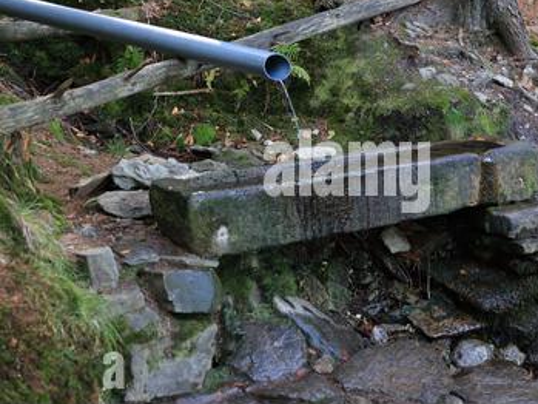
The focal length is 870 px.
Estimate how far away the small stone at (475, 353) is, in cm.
598.4
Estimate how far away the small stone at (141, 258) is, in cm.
521.1
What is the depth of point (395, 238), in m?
6.34
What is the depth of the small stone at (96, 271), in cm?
494.9
